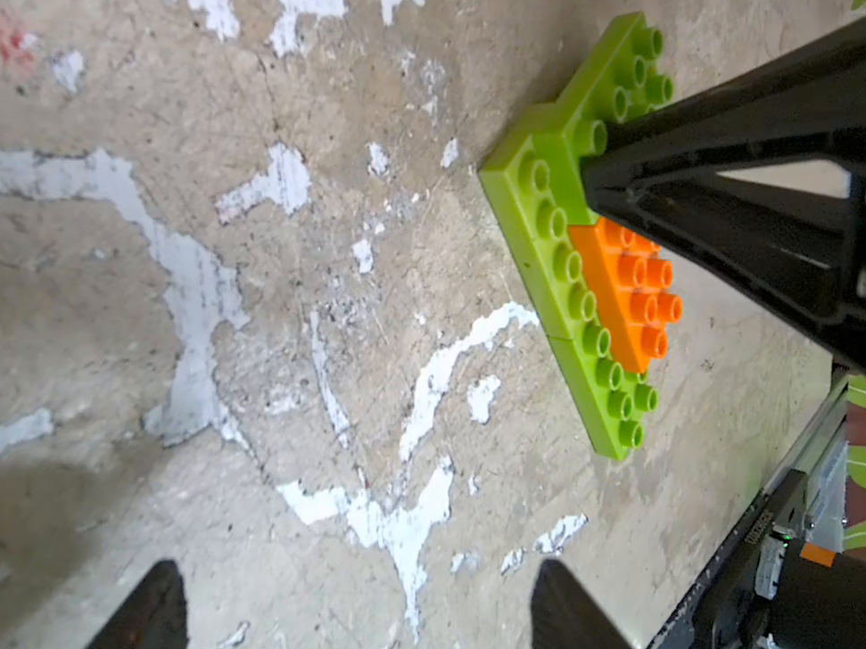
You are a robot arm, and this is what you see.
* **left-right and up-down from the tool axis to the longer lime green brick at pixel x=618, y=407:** right 4 inches; down 2 inches
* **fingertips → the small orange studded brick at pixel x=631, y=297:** 6 inches
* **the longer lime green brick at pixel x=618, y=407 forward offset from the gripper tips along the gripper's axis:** 4 inches
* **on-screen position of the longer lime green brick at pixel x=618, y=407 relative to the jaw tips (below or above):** above
